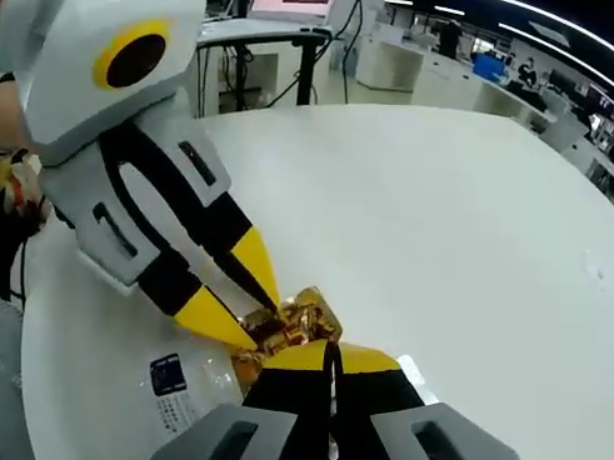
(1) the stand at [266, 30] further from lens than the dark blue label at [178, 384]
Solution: Yes
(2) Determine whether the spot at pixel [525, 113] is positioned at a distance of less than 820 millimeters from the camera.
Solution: No
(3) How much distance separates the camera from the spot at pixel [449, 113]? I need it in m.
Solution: 0.520
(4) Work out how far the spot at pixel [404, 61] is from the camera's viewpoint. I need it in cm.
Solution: 279.9
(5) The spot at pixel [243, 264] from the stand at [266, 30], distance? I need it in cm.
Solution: 38.5
